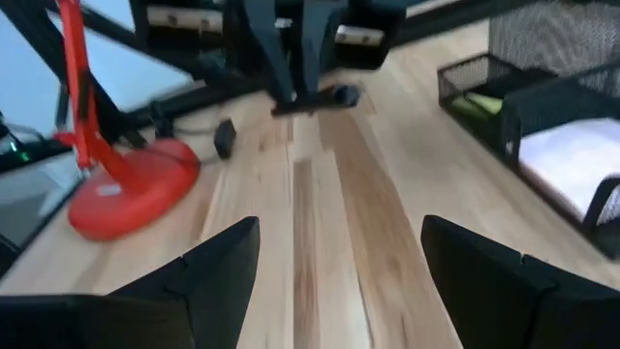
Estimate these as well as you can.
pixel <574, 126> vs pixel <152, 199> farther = pixel <152, 199>
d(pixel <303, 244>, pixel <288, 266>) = 2.1 centimetres
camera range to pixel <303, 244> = 23.9 centimetres
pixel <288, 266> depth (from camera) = 22.7 centimetres
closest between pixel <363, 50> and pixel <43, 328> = pixel <43, 328>
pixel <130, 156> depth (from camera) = 39.0 centimetres
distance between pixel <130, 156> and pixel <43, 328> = 41.4 centimetres
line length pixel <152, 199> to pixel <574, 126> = 37.2 centimetres
